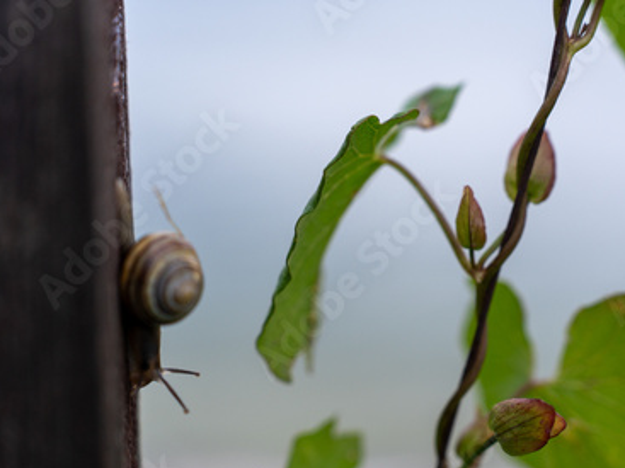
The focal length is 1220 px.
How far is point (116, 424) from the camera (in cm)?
23.3
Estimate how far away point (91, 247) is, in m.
0.226
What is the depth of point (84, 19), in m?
0.224
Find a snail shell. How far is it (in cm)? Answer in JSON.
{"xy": [162, 278], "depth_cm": 24.3}
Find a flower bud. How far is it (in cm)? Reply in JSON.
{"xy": [525, 424], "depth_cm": 25.1}
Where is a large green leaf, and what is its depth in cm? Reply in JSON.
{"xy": [326, 218], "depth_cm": 29.5}
